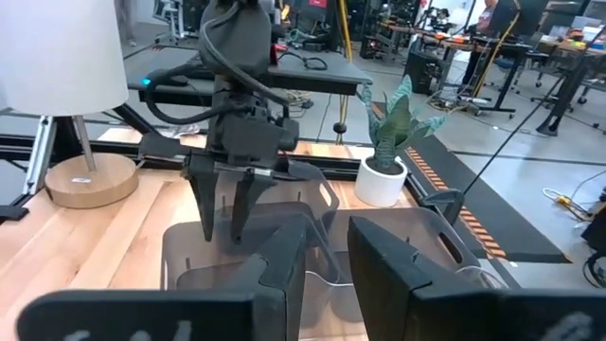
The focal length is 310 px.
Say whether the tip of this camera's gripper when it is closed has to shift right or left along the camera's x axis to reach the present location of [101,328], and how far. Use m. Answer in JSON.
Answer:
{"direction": "left", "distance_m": 0.033}

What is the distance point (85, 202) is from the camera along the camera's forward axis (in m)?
0.509

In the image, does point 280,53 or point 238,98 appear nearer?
point 238,98

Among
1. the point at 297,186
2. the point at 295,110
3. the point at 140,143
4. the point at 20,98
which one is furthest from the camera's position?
the point at 295,110

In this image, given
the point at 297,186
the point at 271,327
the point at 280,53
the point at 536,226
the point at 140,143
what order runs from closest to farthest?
the point at 271,327
the point at 140,143
the point at 297,186
the point at 280,53
the point at 536,226

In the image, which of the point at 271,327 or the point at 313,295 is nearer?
the point at 271,327

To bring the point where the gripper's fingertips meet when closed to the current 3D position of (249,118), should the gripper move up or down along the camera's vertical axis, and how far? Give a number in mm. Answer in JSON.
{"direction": "up", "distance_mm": 69}

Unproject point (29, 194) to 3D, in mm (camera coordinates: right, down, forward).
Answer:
(-472, 39, 528)

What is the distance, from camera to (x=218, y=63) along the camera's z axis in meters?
0.251

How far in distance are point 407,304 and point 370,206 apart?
1.868ft

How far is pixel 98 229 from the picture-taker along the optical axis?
477mm

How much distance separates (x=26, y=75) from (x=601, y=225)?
8.457ft

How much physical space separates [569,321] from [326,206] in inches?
18.76

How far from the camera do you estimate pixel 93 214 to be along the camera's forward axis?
1.656ft

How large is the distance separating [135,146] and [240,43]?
20.51 inches

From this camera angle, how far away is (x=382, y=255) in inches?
2.97

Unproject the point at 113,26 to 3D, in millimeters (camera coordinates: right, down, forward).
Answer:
(-273, -211, 441)

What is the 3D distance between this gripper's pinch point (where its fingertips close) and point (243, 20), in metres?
0.215

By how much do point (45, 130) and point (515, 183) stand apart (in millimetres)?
3036

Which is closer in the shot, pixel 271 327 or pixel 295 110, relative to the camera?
pixel 271 327

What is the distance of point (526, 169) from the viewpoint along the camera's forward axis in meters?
2.826

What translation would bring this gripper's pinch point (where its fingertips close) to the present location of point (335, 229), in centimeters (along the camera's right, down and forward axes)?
(4.3, 7.0, 36.4)

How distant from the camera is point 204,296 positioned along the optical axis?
0.112 feet

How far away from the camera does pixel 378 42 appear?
16.738 ft

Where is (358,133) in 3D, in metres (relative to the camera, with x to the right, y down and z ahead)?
(0.565, -0.385, 3.027)

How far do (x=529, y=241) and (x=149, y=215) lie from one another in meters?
2.231

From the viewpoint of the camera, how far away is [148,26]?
4.445 metres
